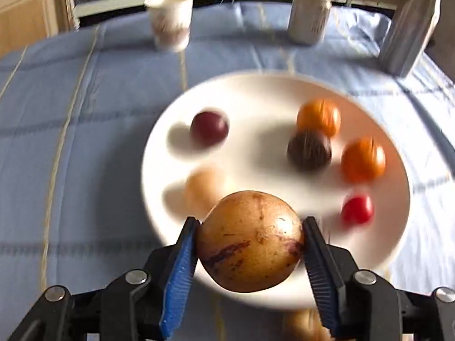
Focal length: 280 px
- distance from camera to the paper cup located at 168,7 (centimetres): 33.4
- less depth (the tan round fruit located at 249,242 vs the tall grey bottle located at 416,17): tan round fruit
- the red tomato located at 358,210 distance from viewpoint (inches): 8.8
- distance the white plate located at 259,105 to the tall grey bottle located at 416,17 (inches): 11.8
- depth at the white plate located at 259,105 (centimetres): 32.1
